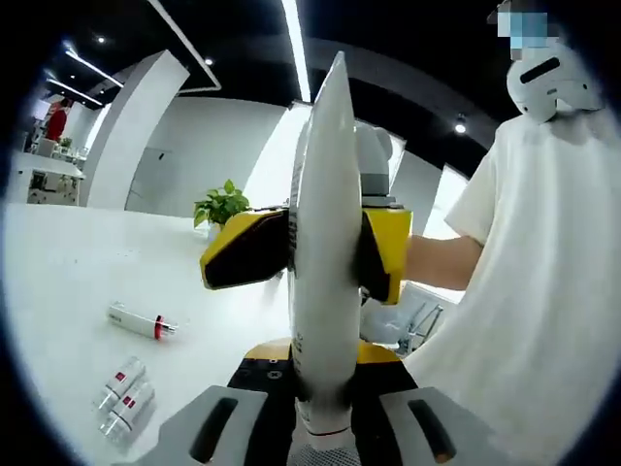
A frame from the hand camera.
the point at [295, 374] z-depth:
7.5 cm
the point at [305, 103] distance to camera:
246.2 cm
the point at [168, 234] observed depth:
83.1 cm
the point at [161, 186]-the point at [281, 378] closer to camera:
the point at [281, 378]
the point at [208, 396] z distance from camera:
4.7 cm
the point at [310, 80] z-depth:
210.0 cm
